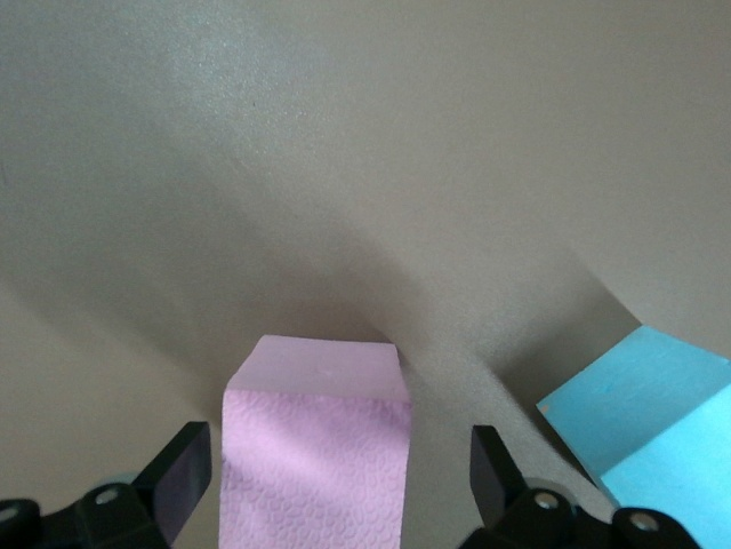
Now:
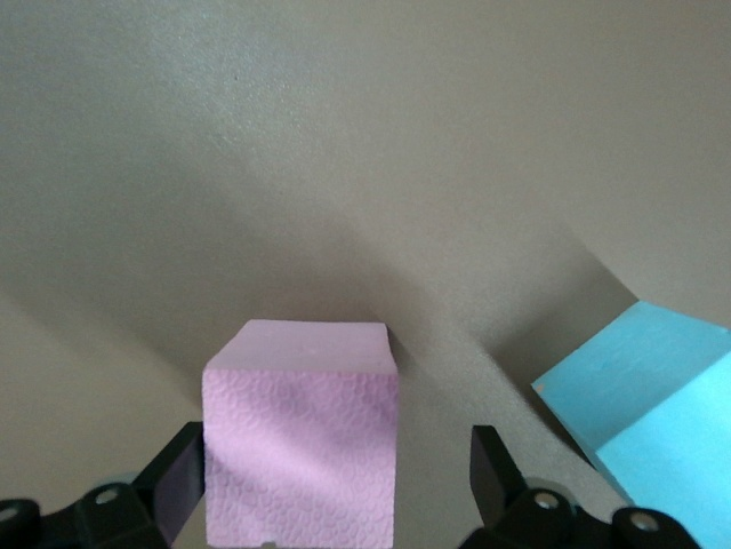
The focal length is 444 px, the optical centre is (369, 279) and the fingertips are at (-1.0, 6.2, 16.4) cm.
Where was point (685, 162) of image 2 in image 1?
[688, 190]
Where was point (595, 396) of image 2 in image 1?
[600, 420]
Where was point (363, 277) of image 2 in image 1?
[374, 297]
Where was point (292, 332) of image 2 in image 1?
[305, 348]
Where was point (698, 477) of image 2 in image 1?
[699, 503]
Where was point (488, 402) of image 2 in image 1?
[494, 421]
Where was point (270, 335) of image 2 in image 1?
[285, 353]
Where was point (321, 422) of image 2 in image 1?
[337, 445]
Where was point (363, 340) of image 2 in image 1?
[376, 362]
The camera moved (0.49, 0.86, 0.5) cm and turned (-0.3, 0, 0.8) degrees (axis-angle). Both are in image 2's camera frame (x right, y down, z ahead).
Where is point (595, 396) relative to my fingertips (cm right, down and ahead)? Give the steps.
In image 1: (600, 420)
Lens distortion: small
Without the rotation = (600, 420) rotated by (0.3, 0, -0.8) degrees = (602, 414)
Disparity in y = 414 - 396 = 18 px
Pixels from centre = 414 - 279 = 135 px
Depth = (focal length * move down - pixels from centre * move ahead) / disparity = (444 * 0.86 - 135 * 0.5) / 18 = (381.84 - 67.5) / 18 = 314.34 / 18 = 17.5 cm
Right of the camera = (x - centre x) * depth / focal length = (595 - 369) * 17.5 / 444 = 8.9 cm
Down from the camera = (y - centre y) * depth / focal length = (396 - 279) * 17.5 / 444 = 4.6 cm
From the fingertips = (right, down, depth) - fingertips = (8.9, 4.6, 17.5) - (-1.0, 6.2, 16.4) = (9.9, -1.6, 1.1) cm
Between the fingers? no
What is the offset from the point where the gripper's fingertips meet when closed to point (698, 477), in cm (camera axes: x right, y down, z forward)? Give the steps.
In image 1: (699, 503)
Lens distortion: small
Without the rotation = (699, 503) rotated by (0.3, 0, -0.8) degrees = (701, 495)
Disparity in y = 495 - 477 = 18 px
Pixels from centre = 495 - 279 = 216 px
Depth = (focal length * move down - pixels from centre * move ahead) / disparity = (444 * 0.86 - 216 * 0.5) / 18 = (381.84 - 108) / 18 = 273.84 / 18 = 15.2 cm
Right of the camera = (x - centre x) * depth / focal length = (698 - 369) * 15.2 / 444 = 11.3 cm
Down from the camera = (y - centre y) * depth / focal length = (477 - 279) * 15.2 / 444 = 6.8 cm
From the fingertips = (right, down, depth) - fingertips = (11.3, 6.8, 15.2) - (-1.0, 6.2, 16.4) = (12.3, 0.6, -1.2) cm
Between the fingers? no
